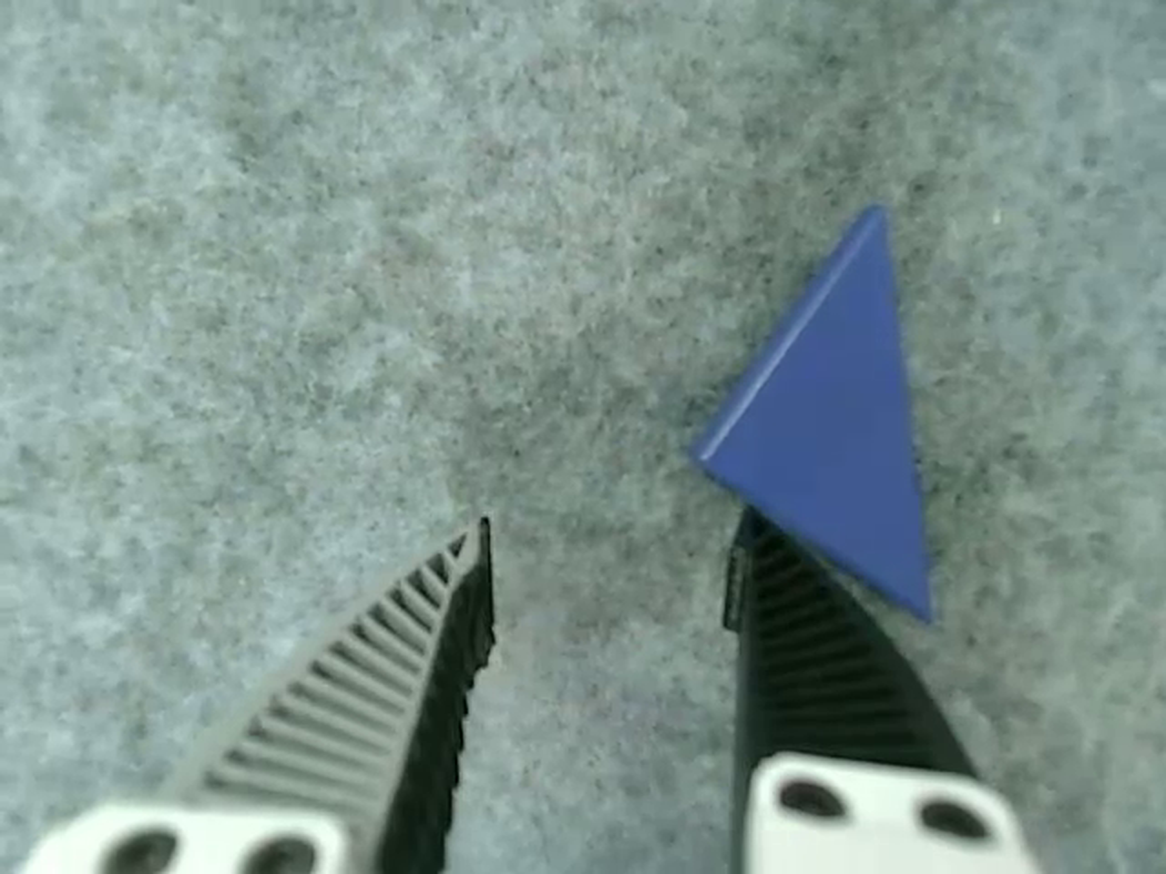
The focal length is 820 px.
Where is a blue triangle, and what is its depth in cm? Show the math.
Pixel: (808, 437)
Endpoints: (702, 437), (910, 412)
Size in the image = sqrt((910 - 702)^2 + (437 - 412)^2) = 209 px
True size ≈ 3.3 cm
Depth = focal length * true size / size in the image = 820 * 3.3 / 209 = 12.9 cm
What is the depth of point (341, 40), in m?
0.126
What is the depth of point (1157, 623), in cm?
14.9
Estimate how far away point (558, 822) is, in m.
0.144
